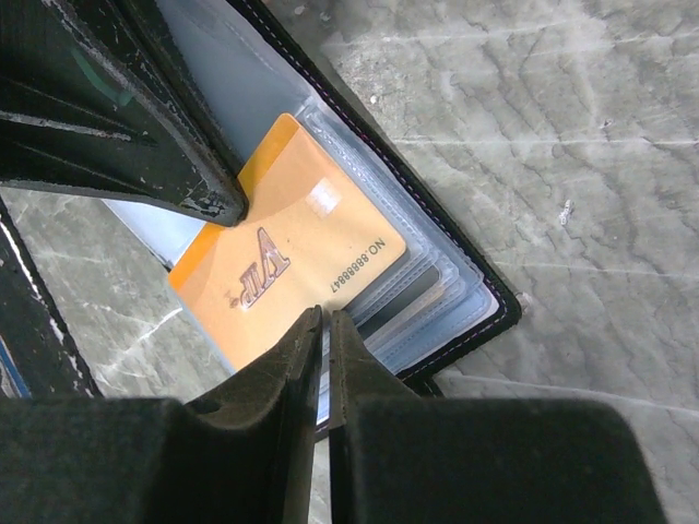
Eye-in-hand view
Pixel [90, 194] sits 6 inches from the camera.
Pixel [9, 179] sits 5 inches from the camera.
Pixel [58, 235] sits 9 inches from the camera.
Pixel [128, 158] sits 5 inches from the camera.
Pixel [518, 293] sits 6 inches from the camera.
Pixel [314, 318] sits 5 inches from the camera.
